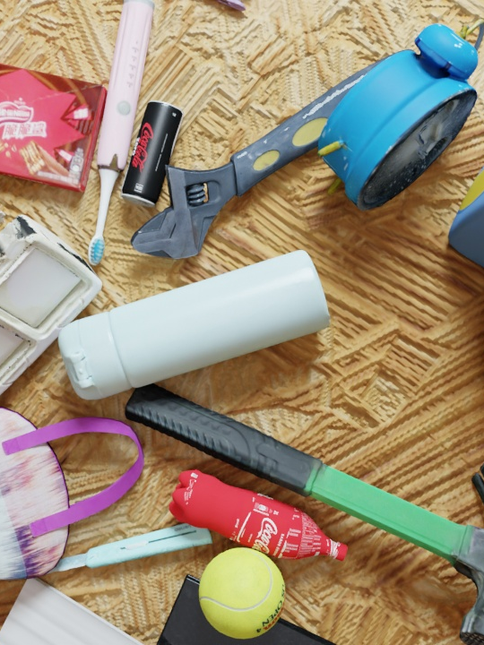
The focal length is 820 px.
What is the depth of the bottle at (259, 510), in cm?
64.4
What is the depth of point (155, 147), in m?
0.65
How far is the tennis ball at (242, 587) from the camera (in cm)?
62.1
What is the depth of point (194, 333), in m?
0.61
